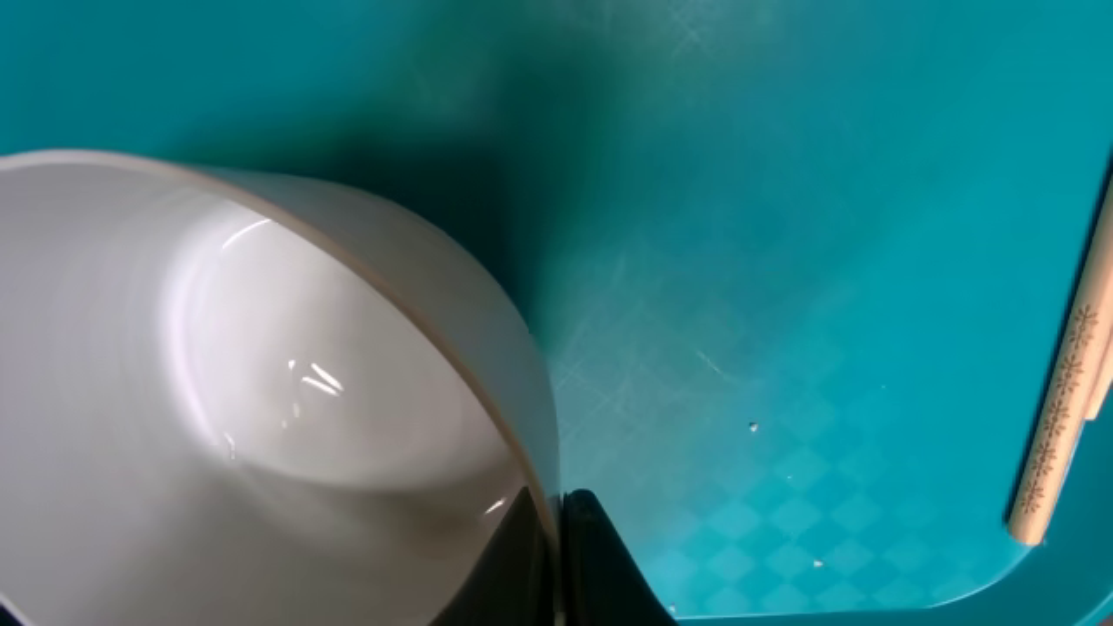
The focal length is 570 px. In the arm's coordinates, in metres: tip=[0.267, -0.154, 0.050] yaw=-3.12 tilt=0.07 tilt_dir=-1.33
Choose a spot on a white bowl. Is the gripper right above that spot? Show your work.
White bowl: at (280, 423)
Spot straight below the gripper: (558, 366)
Offset right in the picture ≈ -0.070 m
Offset up in the picture ≈ -0.012 m
Picture right, in the arm's axes = (cos(yaw), sin(yaw)) = (cos(-3.12), sin(-3.12)) = (-1.000, -0.022)
Picture up, in the arm's axes = (-sin(yaw), cos(yaw)) = (0.022, -1.000)
Move = offset right * picture right + offset up * picture up = -0.070 * (-1.000, -0.022) + (-0.012) * (0.022, -1.000) = (0.070, 0.014) m
Goal = tip + move = (0.267, -0.154) + (0.070, 0.014) = (0.337, -0.140) m
Distance to move = sqrt(0.070^2 + 0.014^2) = 0.071 m
Lined up (within 0.02 m)? 0.071 >= 0.02, so no
